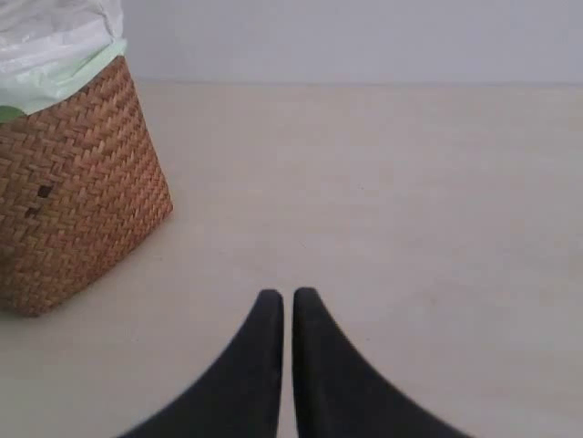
the wastebasket at (74, 183) z distance from camera (mm) = 328
nearest to cam (pixel (143, 244)|pixel (35, 125)) = pixel (35, 125)
pixel (426, 286) range from camera (mm) = 347
distance from camera to pixel (309, 156) (mm) = 519
closer to camera (pixel (168, 293) vs pixel (502, 151)) = pixel (168, 293)
